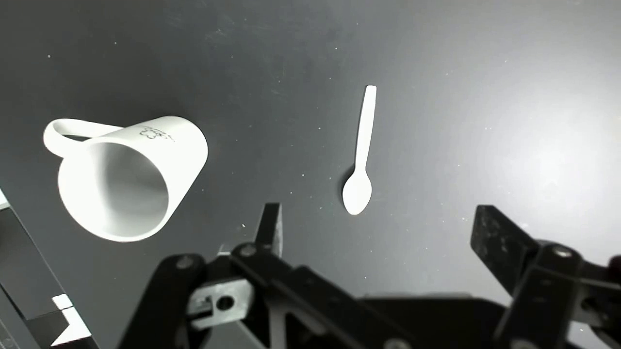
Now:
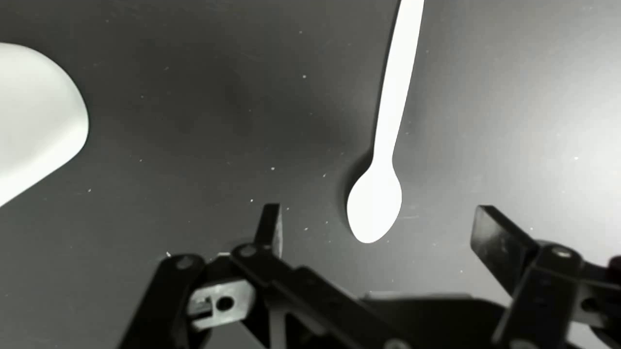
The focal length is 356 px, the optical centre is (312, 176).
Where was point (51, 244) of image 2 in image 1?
[174, 221]
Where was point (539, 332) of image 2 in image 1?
on the gripper
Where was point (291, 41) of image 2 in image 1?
[312, 110]
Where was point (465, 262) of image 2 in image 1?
[409, 224]
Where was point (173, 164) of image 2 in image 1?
[248, 173]
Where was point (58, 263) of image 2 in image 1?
[176, 233]
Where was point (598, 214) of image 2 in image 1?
[477, 194]
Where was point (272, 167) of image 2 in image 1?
[302, 174]
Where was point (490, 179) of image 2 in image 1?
[417, 177]
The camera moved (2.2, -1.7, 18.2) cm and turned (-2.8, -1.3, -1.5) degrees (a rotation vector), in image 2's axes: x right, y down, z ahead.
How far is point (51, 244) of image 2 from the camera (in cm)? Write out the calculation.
Same point in image 1: (174, 221)
Lens distortion: small
Without the rotation = (174, 221) rotated by (2.8, 1.3, 1.5) degrees = (183, 200)
Parallax in x = 183 - 51 = 132 px
Pixels from centre = 183 - 312 = -129 px
Depth = (focal length * move right - pixels from centre * move ahead) / parallax = (356 * 2.2 - (-129) * 18.2) / 132 = (783.2 - (-2347.8)) / 132 = 3131 / 132 = 23.7 cm
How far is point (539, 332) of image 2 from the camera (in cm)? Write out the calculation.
Same point in image 1: it moves with the camera, so can't triangulate
Estimated depth ~ 7.3 cm
